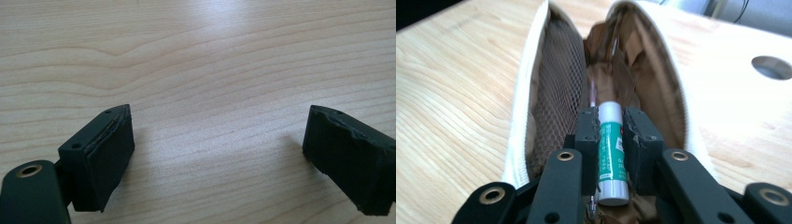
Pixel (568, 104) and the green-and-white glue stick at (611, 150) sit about 5.6 centimetres from each other.
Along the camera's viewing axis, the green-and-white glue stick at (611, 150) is 17.4 centimetres out.
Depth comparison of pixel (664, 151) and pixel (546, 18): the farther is pixel (546, 18).
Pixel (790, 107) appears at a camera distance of 22.9 centimetres.
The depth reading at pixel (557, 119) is 13.4 centimetres.
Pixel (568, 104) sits 15.4 centimetres from the camera.
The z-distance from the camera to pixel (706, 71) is 27.0 centimetres.
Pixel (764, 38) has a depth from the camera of 30.7 centimetres.
